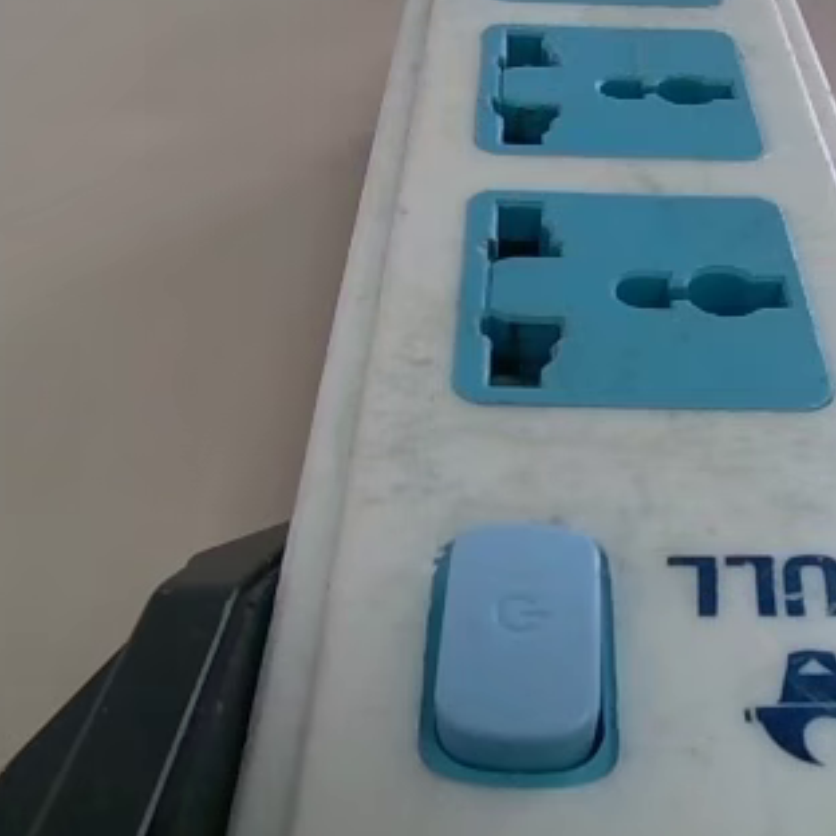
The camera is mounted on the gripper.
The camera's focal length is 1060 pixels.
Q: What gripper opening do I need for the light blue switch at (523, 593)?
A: 1 centimeter
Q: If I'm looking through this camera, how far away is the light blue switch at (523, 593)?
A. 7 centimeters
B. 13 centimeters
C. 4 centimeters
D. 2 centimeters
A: A. 7 centimeters
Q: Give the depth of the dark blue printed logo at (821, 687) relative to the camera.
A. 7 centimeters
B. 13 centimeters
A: A. 7 centimeters
